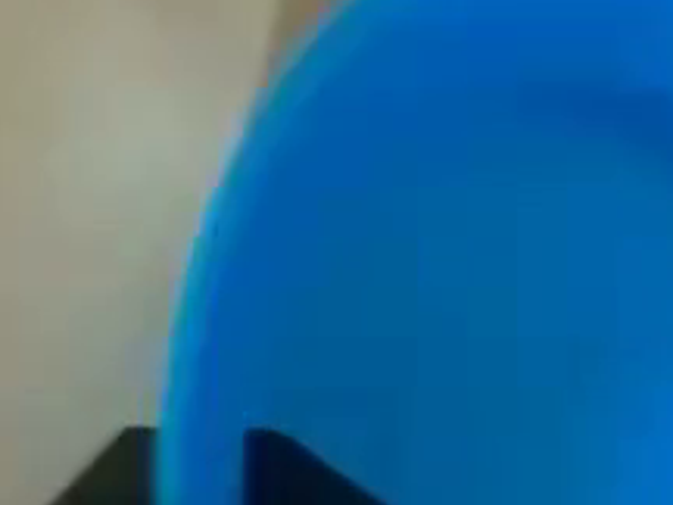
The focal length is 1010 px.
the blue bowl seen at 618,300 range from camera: 13.3 cm
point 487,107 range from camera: 12.1 cm
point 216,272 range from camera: 8.4 cm
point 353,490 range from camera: 9.0 cm
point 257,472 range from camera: 9.5 cm
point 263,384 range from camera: 10.8 cm
